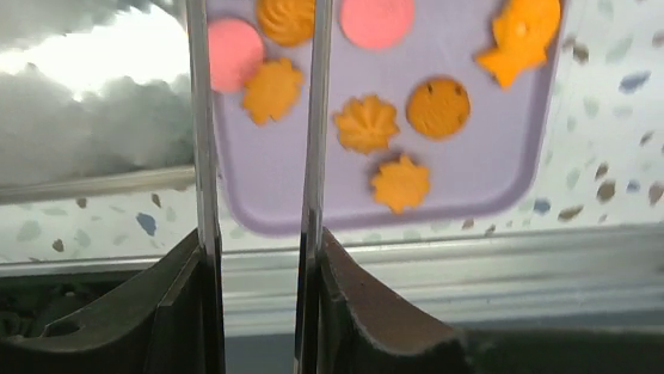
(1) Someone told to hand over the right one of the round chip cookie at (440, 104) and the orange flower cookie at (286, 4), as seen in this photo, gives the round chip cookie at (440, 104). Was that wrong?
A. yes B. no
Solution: B
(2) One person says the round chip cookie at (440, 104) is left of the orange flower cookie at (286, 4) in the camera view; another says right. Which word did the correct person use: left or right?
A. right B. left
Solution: A
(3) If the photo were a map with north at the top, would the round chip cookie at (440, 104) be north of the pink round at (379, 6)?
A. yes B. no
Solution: B
